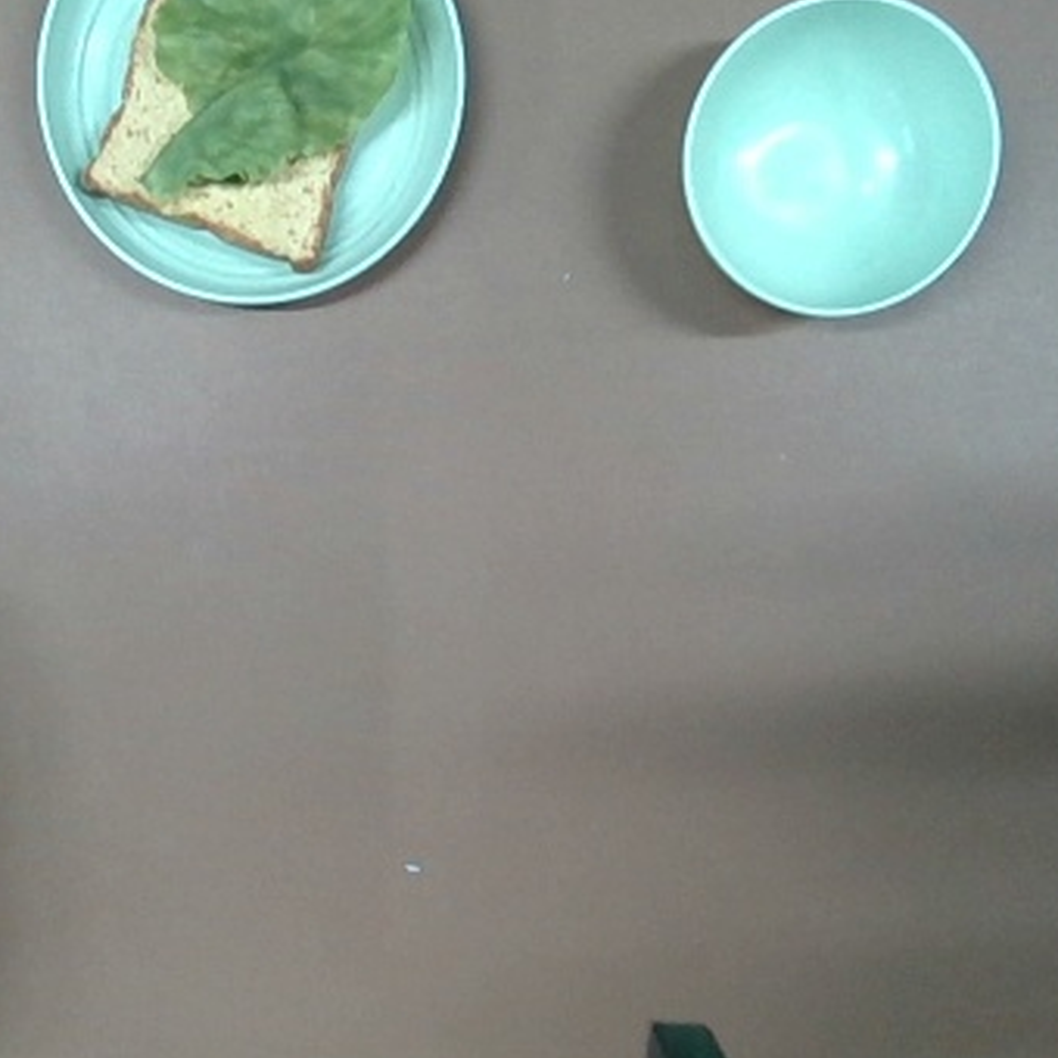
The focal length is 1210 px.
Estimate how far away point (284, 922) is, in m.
0.64
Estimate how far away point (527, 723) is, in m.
0.62
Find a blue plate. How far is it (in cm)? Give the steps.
Location: (402, 154)
Opposite edges: (38, 88), (465, 88)
Span in pixels = 465 − 38 = 427 px
Actual span ≈ 19.9 cm
Depth = focal length × actual span / span in pixels = 1210 × 19.9 / 427 = 56.4 cm
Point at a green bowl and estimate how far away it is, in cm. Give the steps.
Location: (844, 122)
Opposite edges: (686, 154), (997, 154)
Span in pixels = 997 − 686 = 311 px
Actual span ≈ 13.3 cm
Depth = focal length × actual span / span in pixels = 1210 × 13.3 / 311 = 51.7 cm
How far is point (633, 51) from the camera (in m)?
0.56
